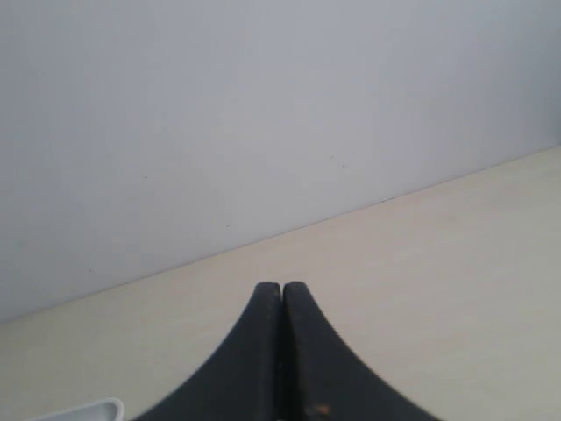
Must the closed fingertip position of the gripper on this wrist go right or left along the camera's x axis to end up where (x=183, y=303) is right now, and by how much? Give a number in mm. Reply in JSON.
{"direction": "left", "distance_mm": 137}

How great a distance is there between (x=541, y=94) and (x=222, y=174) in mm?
489

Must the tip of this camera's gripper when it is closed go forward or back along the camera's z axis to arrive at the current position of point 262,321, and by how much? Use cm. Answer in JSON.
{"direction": "back", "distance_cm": 2.8}

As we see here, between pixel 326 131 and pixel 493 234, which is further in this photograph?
pixel 326 131

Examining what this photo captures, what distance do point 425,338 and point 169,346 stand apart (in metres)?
0.30

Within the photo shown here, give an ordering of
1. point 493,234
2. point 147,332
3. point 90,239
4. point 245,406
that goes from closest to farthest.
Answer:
point 245,406
point 493,234
point 147,332
point 90,239

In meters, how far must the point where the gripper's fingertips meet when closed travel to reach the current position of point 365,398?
0.06

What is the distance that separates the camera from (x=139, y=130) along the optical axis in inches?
24.92

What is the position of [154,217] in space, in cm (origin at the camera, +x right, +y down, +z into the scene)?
(-19.9, 3.9, 69.0)

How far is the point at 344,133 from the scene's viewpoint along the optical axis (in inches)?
25.61

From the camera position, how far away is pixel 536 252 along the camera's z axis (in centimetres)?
47.3

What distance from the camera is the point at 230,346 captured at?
8.3cm

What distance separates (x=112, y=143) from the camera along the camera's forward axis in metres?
0.64

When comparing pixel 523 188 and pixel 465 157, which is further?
pixel 465 157

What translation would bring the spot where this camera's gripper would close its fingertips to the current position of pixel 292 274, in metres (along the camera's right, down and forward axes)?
(0.016, 0.076, 0.471)

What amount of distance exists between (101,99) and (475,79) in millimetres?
535

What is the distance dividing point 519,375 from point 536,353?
29 mm

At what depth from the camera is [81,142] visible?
0.64 metres

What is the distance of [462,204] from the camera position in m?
0.61

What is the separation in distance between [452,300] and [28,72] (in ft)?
1.98

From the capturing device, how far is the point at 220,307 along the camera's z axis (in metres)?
0.57

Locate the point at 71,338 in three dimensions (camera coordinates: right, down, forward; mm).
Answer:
(-299, 208, 628)

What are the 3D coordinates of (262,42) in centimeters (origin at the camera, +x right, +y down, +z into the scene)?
(-2.3, -20.6, 59.2)

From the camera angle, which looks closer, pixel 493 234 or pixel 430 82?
pixel 493 234

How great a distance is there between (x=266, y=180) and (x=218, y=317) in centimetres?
22.3

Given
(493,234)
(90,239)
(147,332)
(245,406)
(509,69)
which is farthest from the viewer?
(90,239)

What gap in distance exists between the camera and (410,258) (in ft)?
1.76
